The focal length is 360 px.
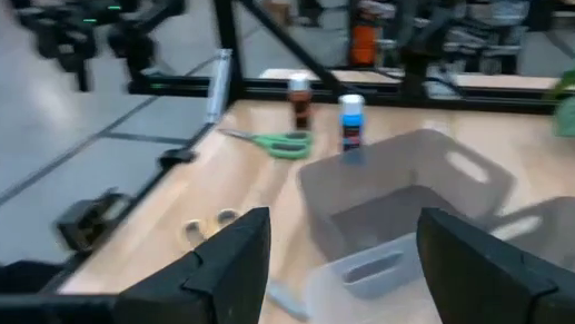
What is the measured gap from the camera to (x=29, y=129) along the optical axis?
2.757m

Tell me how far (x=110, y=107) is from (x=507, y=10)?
290.0 cm

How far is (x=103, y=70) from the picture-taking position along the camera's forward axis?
12.267ft

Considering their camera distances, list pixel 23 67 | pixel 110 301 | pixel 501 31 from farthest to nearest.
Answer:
pixel 23 67, pixel 501 31, pixel 110 301

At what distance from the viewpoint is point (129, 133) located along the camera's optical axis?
2.594 m

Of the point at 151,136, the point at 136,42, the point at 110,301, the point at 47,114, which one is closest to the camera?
the point at 110,301

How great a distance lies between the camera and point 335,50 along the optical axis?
2880 millimetres

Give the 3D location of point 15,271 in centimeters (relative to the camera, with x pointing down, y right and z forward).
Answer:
(12.5, -31.3, 42.6)

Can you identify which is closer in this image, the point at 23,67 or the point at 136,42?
the point at 136,42

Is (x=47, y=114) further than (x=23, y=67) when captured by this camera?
No

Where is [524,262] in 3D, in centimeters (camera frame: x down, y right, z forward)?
(1.9, 4.6, 6.7)

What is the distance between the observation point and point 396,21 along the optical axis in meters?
0.470

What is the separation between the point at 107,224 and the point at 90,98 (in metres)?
3.173

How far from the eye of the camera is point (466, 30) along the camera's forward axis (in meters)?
0.468

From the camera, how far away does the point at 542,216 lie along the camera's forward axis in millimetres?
324

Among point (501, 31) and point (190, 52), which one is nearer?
point (501, 31)

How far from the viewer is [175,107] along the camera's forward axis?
2.927 m

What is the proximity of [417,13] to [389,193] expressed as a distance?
0.238 m

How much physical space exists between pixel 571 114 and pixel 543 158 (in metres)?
0.072

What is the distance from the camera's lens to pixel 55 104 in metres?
3.145

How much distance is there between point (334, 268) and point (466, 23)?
379 millimetres

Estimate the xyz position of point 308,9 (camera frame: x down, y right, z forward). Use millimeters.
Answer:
(-1519, 214, 3546)

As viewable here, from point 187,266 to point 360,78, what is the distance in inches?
30.42
